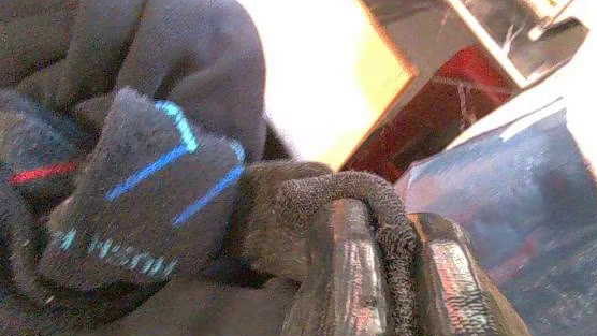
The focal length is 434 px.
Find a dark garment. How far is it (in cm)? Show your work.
Location: (161, 190)
Edges: (108, 283), (193, 123)
Size in the image = sqrt((193 - 108)^2 + (283 - 123)^2) = 181 px
True size ≈ 4.9 cm
Depth = focal length * true size / size in the image = 434 * 4.9 / 181 = 11.7 cm
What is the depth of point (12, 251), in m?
0.110
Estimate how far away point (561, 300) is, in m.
0.334
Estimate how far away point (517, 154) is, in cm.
36.6
